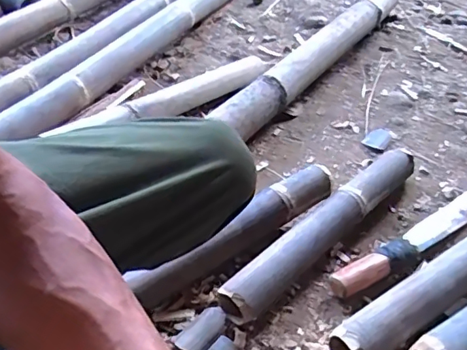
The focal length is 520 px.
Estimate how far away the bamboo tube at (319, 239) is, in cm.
73.1
